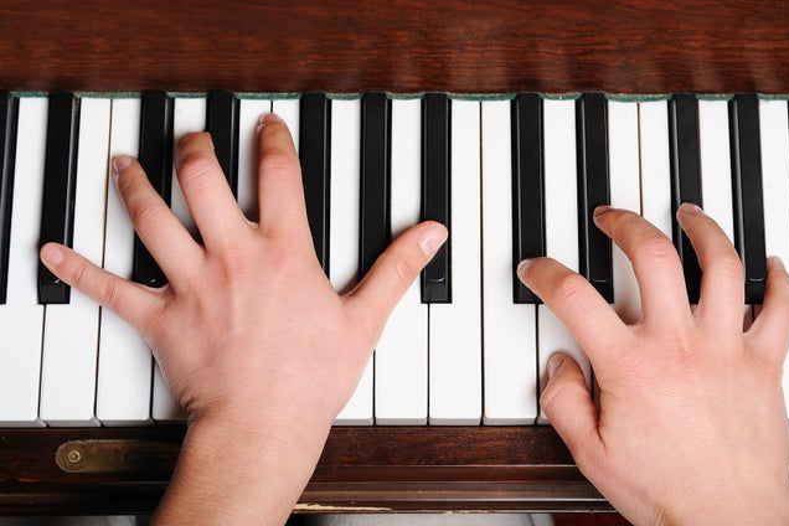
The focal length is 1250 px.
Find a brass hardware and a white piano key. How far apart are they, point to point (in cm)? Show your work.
Brass hardware: pixel (117, 457), depth: about 55.2 cm
White piano key: pixel (80, 309), depth: about 55.4 cm
Gap across the image: about 6.7 cm
Depth gap = 55.4 - 55.2 = 0.2 cm
Distance = sqrt(gap across the image^2 + depth gap^2) = sqrt(6.7^2 + 0.2^2) = 6.7 cm
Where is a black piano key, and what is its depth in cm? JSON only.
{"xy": [60, 189], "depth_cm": 56.3}
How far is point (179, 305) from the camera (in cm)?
53.6
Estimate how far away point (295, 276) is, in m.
0.535
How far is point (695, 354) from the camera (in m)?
0.529
